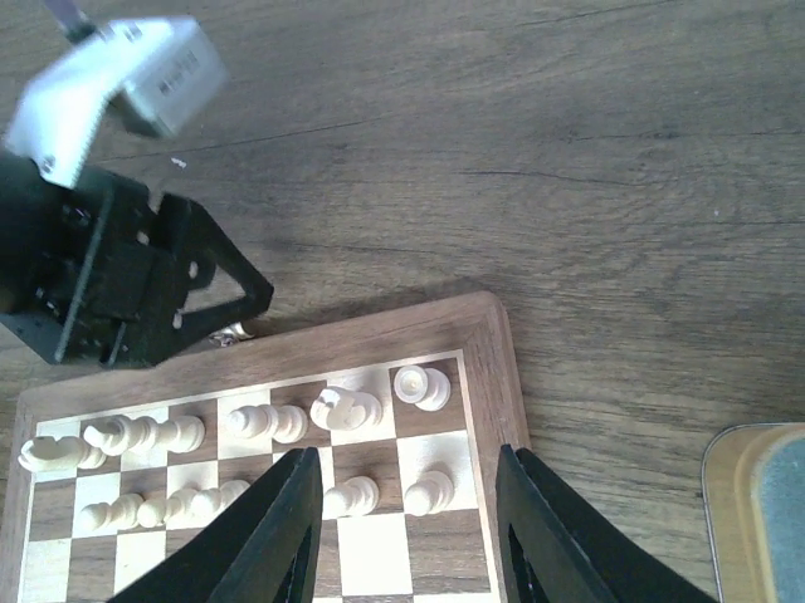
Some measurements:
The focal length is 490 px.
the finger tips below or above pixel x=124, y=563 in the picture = above
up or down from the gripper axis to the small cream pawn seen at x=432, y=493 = down
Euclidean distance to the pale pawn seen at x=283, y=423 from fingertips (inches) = 5.3
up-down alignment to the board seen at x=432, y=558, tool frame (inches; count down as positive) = 4.0
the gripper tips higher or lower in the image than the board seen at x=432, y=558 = higher
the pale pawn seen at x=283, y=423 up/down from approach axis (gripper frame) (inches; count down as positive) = 2.7
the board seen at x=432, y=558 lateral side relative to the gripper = right
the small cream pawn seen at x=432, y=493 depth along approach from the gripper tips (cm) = 6.6
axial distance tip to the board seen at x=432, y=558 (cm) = 5.9
